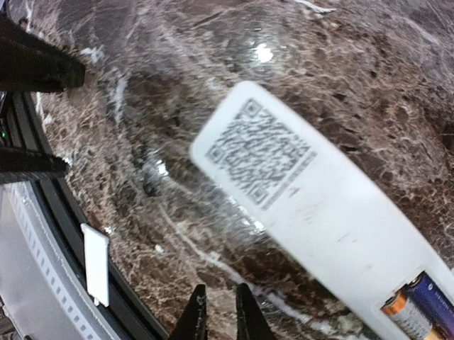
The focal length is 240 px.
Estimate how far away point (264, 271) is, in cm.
10.1
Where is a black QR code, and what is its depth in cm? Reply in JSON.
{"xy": [262, 155], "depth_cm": 7.6}
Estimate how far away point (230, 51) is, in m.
0.10
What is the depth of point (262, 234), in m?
0.10
